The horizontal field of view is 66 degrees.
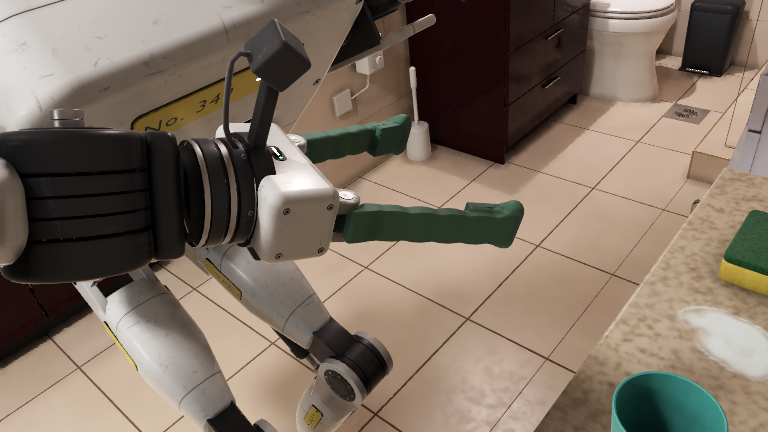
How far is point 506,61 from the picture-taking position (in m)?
2.100

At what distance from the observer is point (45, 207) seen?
10.79 inches

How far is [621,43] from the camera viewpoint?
2.529 m

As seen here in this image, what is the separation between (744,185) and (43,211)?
0.742 metres

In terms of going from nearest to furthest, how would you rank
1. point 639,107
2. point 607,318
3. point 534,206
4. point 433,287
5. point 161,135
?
point 161,135, point 607,318, point 433,287, point 534,206, point 639,107

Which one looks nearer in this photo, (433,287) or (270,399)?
(270,399)

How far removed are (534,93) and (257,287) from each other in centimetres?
167.0

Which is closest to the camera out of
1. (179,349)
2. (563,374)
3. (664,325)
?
(664,325)

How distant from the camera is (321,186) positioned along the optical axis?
0.336 m

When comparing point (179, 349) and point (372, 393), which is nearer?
point (179, 349)

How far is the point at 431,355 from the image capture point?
1610mm

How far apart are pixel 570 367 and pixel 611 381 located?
42.70 inches

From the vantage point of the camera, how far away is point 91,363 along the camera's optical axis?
1719 millimetres

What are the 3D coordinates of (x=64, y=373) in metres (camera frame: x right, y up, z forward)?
(-0.916, -0.451, 1.698)

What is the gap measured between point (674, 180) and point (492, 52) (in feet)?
2.646

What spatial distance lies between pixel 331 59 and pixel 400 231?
0.445 metres

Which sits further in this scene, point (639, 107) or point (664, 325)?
point (639, 107)

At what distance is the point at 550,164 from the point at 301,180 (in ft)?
6.932

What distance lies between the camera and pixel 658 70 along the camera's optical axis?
2.908m

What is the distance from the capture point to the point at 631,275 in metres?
1.776

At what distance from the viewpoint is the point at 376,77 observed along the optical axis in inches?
90.07

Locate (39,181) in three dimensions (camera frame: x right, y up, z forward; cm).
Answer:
(-15.9, 1.6, 27.3)

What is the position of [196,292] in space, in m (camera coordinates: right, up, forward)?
(-0.609, -0.249, 1.925)
